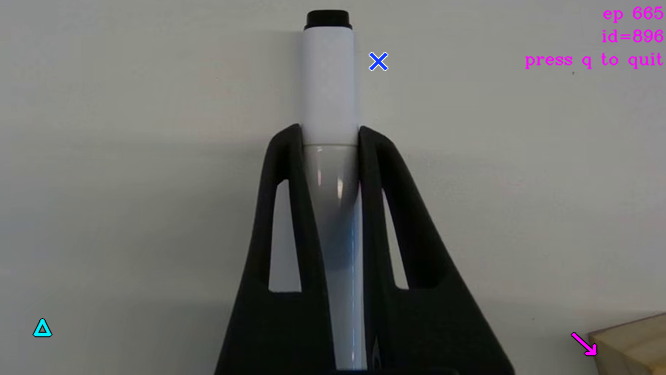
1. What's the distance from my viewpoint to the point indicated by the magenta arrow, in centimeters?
Seen from the camera, the point indicated by the magenta arrow lies at a depth of 13.9 cm.
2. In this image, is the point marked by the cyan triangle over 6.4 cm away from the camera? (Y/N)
Y.
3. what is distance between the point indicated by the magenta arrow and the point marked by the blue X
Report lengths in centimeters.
The point indicated by the magenta arrow and the point marked by the blue X are 10.3 cm apart.
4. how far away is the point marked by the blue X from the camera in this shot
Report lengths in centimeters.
The point marked by the blue X appears at a camera distance of 14.1 cm.
